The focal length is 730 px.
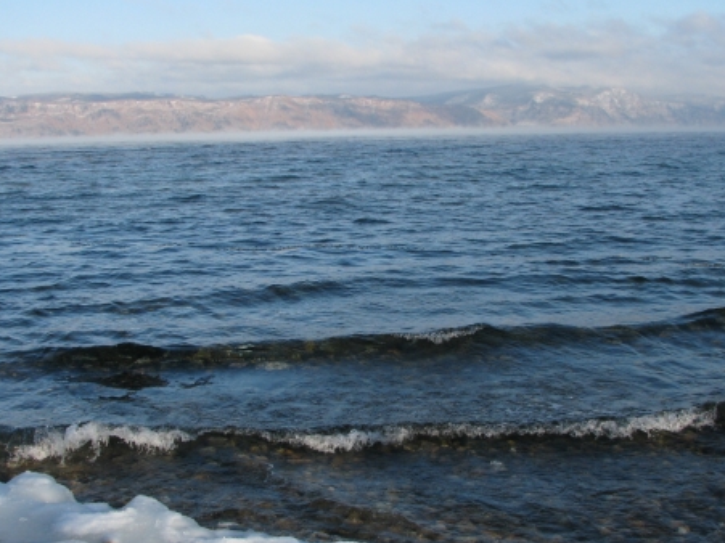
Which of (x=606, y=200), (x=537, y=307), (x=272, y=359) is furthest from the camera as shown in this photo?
(x=606, y=200)

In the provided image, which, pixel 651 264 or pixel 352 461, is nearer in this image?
pixel 352 461

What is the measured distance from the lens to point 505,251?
64.9ft

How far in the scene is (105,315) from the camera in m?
13.9

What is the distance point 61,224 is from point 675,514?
2477 centimetres

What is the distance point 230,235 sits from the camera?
23613 millimetres

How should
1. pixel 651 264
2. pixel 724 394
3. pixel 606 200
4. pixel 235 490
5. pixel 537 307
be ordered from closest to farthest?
pixel 235 490, pixel 724 394, pixel 537 307, pixel 651 264, pixel 606 200

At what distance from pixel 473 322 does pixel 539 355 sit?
5.82ft

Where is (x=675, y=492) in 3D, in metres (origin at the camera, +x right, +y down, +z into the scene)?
(3.09, 2.18, 7.07)

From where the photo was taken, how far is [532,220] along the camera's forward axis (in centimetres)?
2573

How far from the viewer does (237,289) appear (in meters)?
15.7

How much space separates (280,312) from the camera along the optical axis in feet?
45.8

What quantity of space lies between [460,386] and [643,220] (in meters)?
17.9

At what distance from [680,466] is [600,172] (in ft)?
143

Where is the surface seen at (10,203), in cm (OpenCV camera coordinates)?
(-1630, -315, 3430)

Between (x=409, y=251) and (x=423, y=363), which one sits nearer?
(x=423, y=363)

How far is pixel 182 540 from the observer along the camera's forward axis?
6.09 m

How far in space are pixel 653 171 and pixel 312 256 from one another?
3794 cm

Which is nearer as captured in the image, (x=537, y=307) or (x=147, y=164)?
(x=537, y=307)

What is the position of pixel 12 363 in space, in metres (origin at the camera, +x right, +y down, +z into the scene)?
(-5.39, 1.43, 11.30)

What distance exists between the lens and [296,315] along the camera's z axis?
44.9ft

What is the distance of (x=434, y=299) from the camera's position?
1460 centimetres

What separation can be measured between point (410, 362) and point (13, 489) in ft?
19.0
